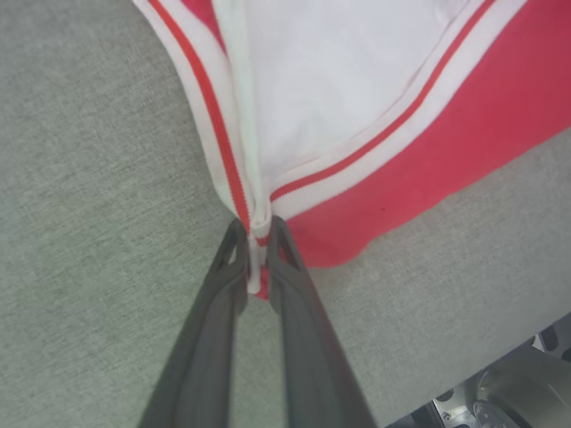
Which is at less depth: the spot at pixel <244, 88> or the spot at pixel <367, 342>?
the spot at pixel <244, 88>
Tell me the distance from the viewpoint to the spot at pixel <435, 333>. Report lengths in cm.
about 15.8 centimeters
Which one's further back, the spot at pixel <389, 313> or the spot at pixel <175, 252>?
the spot at pixel <389, 313>
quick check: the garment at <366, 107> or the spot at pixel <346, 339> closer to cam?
the garment at <366, 107>
